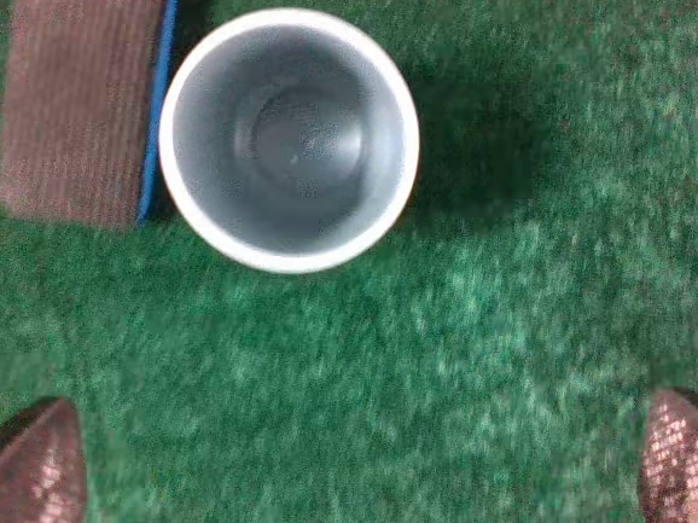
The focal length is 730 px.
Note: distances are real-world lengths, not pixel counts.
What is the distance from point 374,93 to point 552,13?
11.4 cm

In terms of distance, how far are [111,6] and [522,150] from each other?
0.563 ft

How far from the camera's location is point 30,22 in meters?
0.27

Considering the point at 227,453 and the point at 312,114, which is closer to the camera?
the point at 312,114

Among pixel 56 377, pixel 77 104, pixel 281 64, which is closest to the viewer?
pixel 281 64

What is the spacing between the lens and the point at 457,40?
0.30 meters

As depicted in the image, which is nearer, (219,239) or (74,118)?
(219,239)

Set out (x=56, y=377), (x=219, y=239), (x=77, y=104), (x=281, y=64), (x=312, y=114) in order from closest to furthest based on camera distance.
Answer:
(x=219, y=239) < (x=281, y=64) < (x=77, y=104) < (x=312, y=114) < (x=56, y=377)

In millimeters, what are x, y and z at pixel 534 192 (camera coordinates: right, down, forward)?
(78, -29, 311)

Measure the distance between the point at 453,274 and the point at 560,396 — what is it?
0.240 feet

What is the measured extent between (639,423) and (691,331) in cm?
4.6

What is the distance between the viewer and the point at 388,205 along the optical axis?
205 mm

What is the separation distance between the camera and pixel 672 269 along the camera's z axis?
31.7 centimetres

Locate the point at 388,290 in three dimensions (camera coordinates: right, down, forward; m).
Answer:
(0.017, 0.013, 0.317)

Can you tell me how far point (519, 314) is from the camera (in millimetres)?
319

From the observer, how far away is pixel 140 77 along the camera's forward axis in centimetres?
27.6

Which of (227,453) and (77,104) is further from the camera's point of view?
(227,453)

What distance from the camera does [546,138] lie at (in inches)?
12.10

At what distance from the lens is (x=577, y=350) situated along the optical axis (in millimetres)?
323

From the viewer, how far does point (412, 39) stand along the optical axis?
30.0 cm

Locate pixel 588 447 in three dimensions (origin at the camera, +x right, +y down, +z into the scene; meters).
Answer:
(0.107, 0.083, 0.330)

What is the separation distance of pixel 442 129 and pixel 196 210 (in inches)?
5.37

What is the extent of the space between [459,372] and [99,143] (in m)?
0.18
